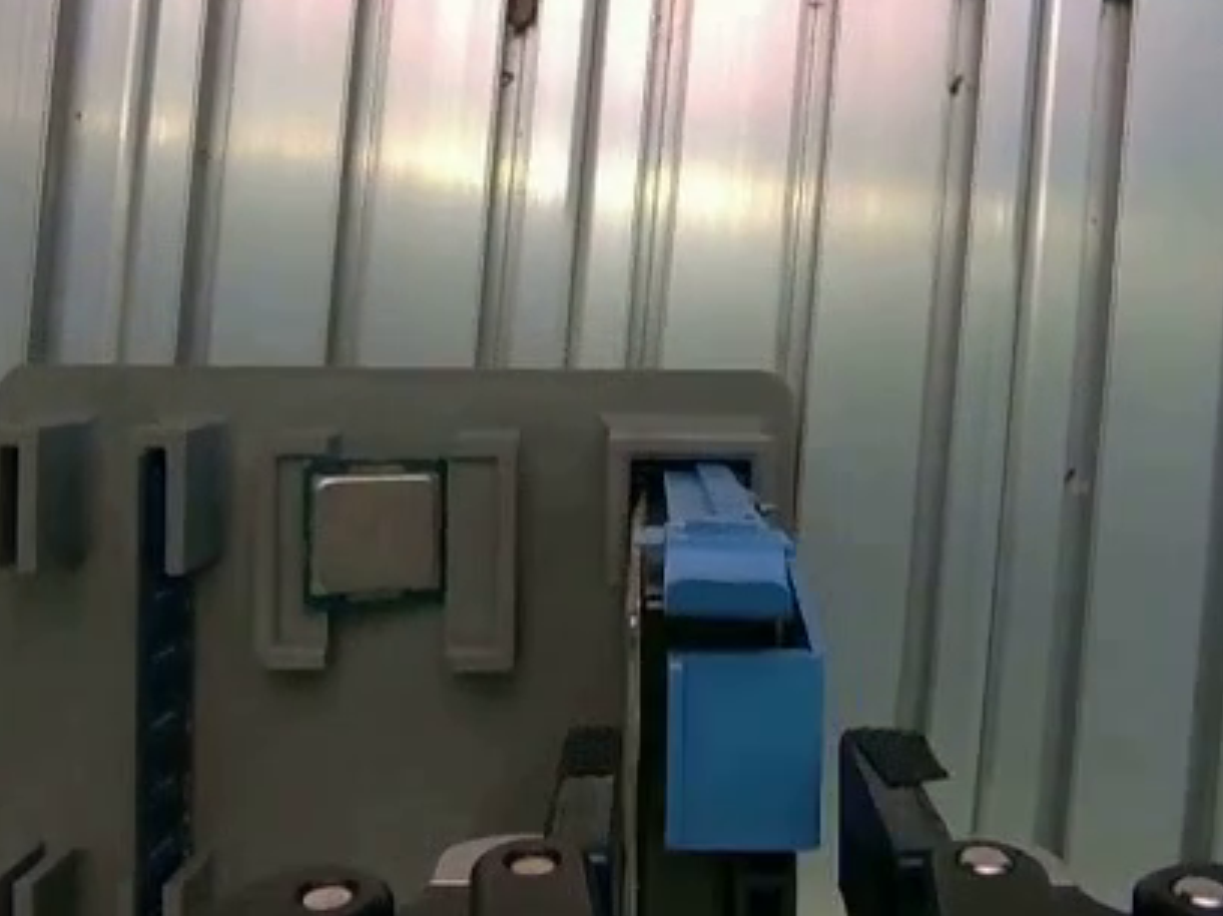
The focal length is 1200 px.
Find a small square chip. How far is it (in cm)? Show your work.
Pixel: (377, 536)
Edges: (311, 533), (440, 533)
Size in pixels = 440 - 311 = 129 px
Actual size: about 3.2 cm
Depth = focal length * actual size / size in pixels = 1200 * 3.2 / 129 = 29.8 cm
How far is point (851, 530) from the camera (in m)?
0.317
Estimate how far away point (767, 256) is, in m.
0.318
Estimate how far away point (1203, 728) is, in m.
0.319
